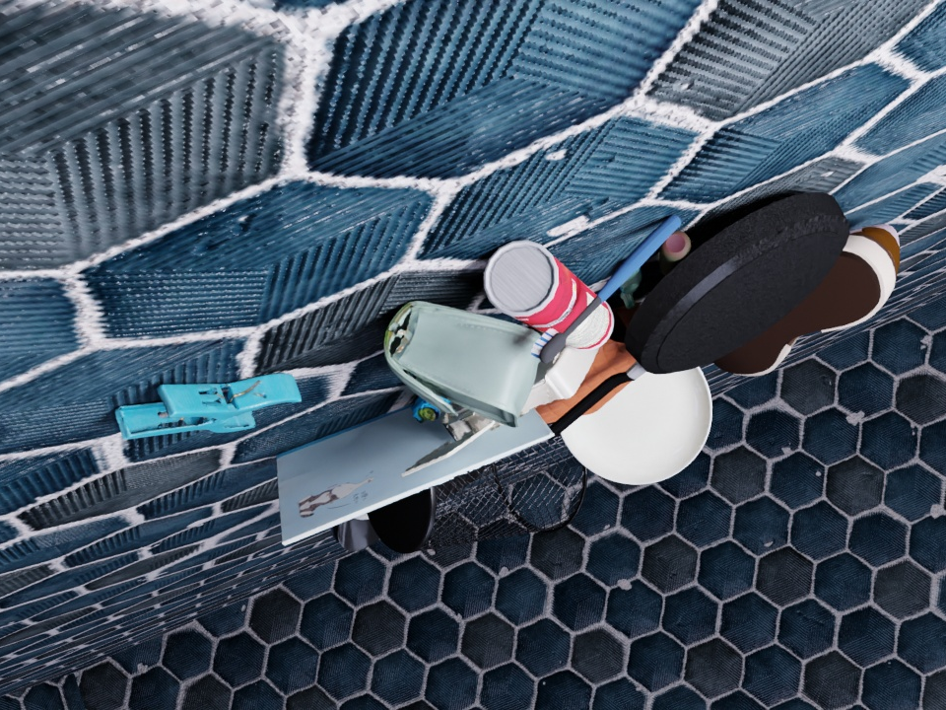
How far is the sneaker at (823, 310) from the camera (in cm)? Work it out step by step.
Edge pixels: (742, 375), (895, 229)
Physical size across the line of sight ≈ 24.4 cm
Size in pixels = √((895 − 742)² + (375 − 229)²) = 211 px
Focal length ≈ 900 px
Distance = focal length × physical size ÷ size in pixels = 900 × 24.4 ÷ 211 = 104.1 cm
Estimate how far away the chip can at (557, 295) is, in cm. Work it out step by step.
Edge pixels: (492, 255), (602, 346)
Physical size across the line of sight ≈ 10.8 cm
Size in pixels = √((602 − 492)² + (346 − 255)²) = 143 px
Distance = focal length × physical size ÷ size in pixels = 900 × 10.8 ÷ 143 = 68.0 cm
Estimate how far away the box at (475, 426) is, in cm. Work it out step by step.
Edge pixels: (404, 471), (592, 365)
Physical size across the line of sight ≈ 19.1 cm
Size in pixels = √((592 − 404)² + (471 − 365)²) = 216 px
Distance = focal length × physical size ÷ size in pixels = 900 × 19.1 ÷ 216 = 79.6 cm
